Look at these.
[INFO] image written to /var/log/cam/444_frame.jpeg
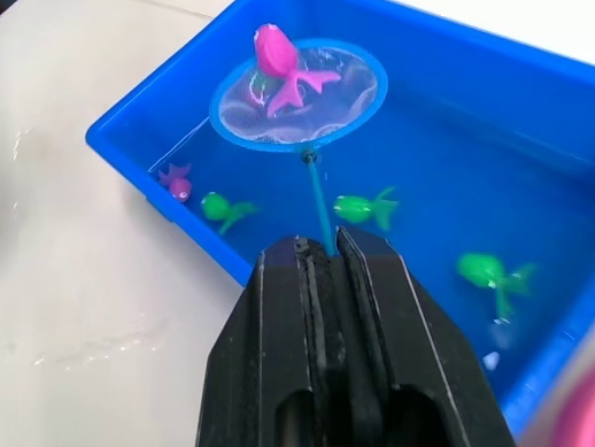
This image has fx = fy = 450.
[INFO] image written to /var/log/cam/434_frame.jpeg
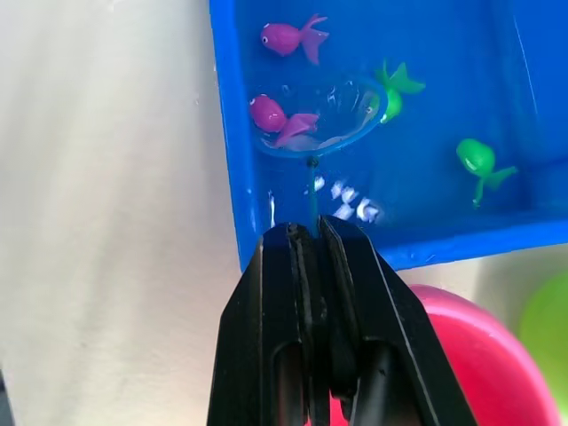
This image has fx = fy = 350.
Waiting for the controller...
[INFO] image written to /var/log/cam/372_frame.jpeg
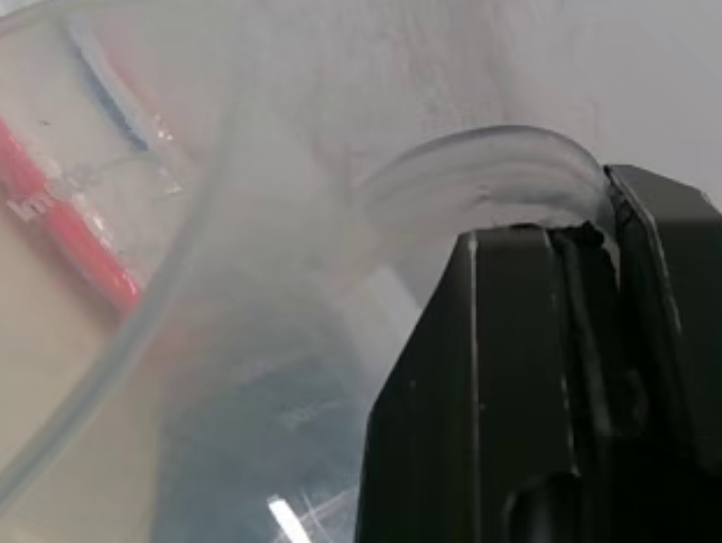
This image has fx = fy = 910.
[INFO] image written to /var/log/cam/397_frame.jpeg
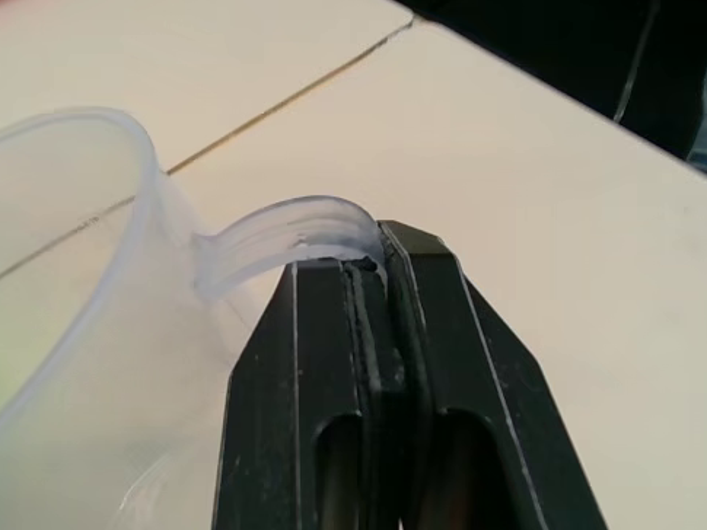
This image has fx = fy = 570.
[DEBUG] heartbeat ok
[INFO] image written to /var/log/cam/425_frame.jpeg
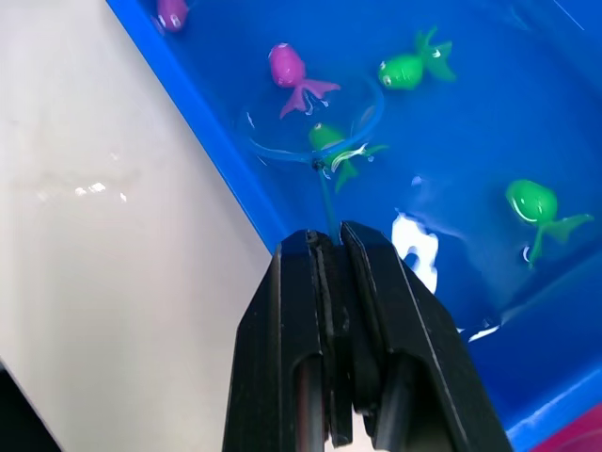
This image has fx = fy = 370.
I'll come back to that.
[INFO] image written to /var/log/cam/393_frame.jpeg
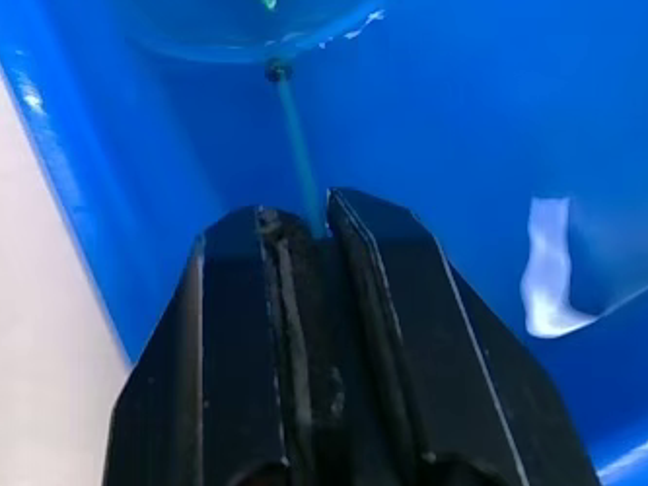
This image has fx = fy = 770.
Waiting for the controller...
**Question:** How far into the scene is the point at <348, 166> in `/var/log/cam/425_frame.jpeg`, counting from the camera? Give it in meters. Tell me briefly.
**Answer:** Around 0.177 m.

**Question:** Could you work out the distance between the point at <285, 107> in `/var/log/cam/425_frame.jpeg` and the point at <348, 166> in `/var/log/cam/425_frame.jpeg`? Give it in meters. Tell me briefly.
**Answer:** About 0.046 m.

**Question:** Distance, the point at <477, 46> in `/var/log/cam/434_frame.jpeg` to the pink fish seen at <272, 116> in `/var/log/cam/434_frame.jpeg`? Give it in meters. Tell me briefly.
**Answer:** 0.144 m or so.

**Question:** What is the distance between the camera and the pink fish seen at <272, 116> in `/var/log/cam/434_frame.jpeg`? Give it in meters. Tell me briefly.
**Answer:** Close to 0.207 m.

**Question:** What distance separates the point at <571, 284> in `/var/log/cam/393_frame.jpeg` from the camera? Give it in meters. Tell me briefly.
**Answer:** Estimated at 0.151 m.

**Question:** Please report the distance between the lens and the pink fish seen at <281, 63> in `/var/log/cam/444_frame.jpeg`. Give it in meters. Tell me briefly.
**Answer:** Roughly 0.210 m.

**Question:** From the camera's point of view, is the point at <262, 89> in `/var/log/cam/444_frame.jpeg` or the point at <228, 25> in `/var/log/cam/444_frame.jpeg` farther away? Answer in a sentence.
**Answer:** That's the point at <228, 25> in `/var/log/cam/444_frame.jpeg`.

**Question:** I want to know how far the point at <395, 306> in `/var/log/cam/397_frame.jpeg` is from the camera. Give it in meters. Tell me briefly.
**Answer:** 0.070 m.

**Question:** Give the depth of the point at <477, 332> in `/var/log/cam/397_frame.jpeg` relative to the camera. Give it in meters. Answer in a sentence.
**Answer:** Its depth is about 0.066 m.

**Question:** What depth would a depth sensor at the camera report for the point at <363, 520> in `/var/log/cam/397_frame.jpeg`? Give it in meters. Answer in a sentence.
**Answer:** It's 0.065 m away.

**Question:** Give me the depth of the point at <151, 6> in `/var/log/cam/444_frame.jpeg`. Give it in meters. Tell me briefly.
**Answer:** 0.519 m from the camera.

